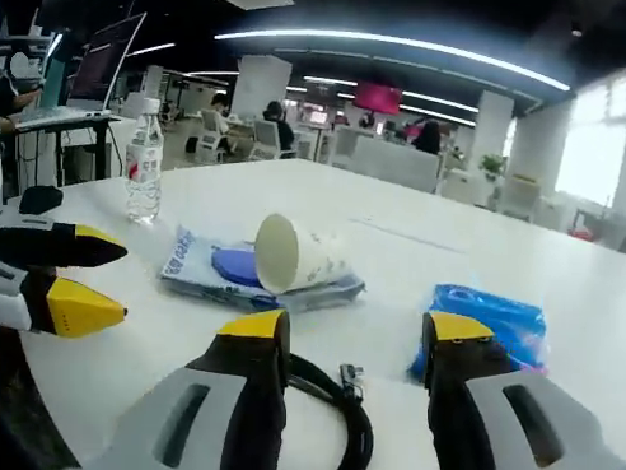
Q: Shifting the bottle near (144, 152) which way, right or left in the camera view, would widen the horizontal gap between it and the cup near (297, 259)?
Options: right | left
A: left
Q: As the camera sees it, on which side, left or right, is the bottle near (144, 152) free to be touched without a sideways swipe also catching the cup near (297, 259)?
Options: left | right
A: left
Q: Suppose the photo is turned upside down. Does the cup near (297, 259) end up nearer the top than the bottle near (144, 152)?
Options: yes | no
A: yes
